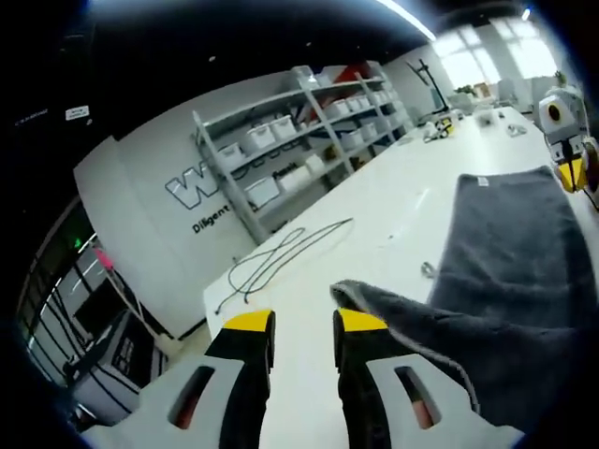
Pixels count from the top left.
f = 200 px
Given the spot at pixel (211, 356) and the spot at pixel (347, 162), return the one closer to the camera.

The spot at pixel (211, 356).

Depth to the spot at pixel (251, 173), please. In meters, please.

About 2.59 m.

depth from camera for the spot at pixel (210, 148)
In meters, please.

About 1.71 m.

Is the spot at pixel (253, 120) further away from the camera than the spot at pixel (412, 213)?

Yes.

Estimate the camera's range to the spot at pixel (305, 209). In meters, please.

About 2.94 m.

